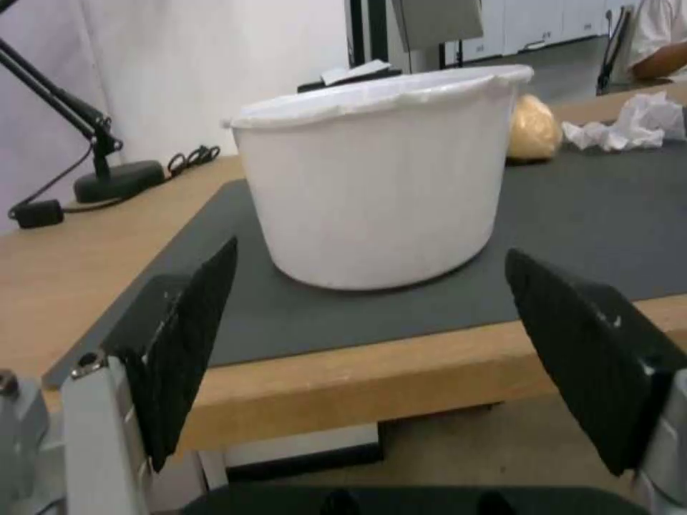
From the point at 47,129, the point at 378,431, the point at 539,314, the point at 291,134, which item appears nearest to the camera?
the point at 539,314

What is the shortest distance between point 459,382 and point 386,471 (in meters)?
1.01

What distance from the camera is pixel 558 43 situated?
106.64 inches

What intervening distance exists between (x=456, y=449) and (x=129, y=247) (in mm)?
1053

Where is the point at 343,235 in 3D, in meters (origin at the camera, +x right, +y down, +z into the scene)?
(-0.001, -0.011, 0.219)

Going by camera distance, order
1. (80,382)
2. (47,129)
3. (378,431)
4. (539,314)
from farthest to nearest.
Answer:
(378,431) → (47,129) → (539,314) → (80,382)

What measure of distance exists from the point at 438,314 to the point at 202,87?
731 millimetres

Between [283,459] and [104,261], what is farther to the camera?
[283,459]

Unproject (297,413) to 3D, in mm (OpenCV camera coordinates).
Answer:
(-27, 66, 199)

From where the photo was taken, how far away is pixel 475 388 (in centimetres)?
19.7

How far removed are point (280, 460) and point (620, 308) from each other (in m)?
1.20

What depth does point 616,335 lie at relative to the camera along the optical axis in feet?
0.26

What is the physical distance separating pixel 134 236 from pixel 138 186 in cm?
21.8

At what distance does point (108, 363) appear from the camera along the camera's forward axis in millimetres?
77

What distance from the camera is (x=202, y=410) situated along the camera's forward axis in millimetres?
196

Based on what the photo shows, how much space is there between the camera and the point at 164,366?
8.4 centimetres

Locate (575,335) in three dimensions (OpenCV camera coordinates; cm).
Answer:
(6.0, 1.5, 9.0)

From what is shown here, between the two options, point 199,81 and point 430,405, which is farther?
point 199,81

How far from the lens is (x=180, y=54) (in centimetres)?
74.6

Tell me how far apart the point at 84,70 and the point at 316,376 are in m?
0.82

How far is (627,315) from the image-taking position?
8.2cm

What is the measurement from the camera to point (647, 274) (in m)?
0.22

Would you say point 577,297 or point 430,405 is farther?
point 430,405
